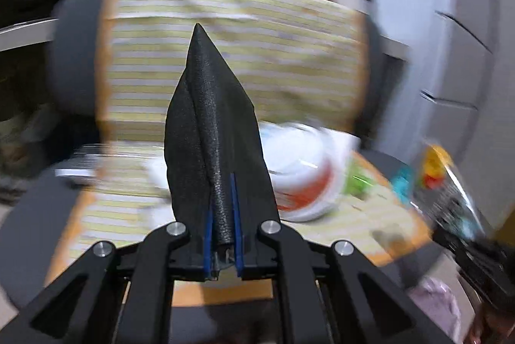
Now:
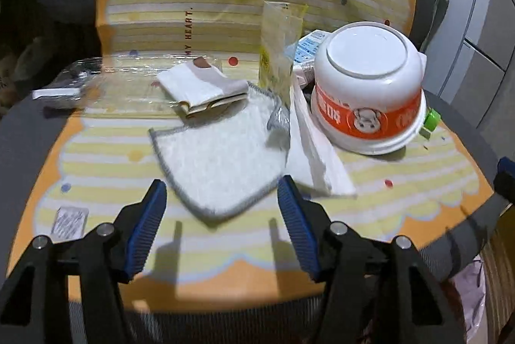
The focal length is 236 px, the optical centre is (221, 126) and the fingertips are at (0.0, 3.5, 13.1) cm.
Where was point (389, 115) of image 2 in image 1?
[295, 196]
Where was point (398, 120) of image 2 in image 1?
[303, 198]
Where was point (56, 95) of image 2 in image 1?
[73, 174]
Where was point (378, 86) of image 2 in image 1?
[284, 178]
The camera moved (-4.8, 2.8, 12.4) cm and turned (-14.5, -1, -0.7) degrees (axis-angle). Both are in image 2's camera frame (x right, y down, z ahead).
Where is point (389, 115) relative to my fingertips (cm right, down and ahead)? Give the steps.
Match in image 1: (295, 196)
Lens distortion: too large to triangulate
Estimated depth ≈ 16.9 cm
Right of the camera ≈ 14.8 cm
Down from the camera ≈ -0.9 cm
From the fingertips = (right, down, depth) − fingertips = (14.8, -0.9, 16.9) − (0.0, 3.5, 13.1) = (14.8, -4.4, 3.8) cm
Between the fingers? no
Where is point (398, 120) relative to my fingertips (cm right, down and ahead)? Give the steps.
Match in image 1: (303, 198)
Lens distortion: too large to triangulate
Estimated depth ≈ 17.2 cm
Right of the camera ≈ 16.2 cm
Down from the camera ≈ -0.5 cm
From the fingertips = (right, down, depth) − fingertips = (16.2, -0.5, 17.2) − (0.0, 3.5, 13.1) = (16.2, -4.0, 4.1) cm
Between the fingers? no
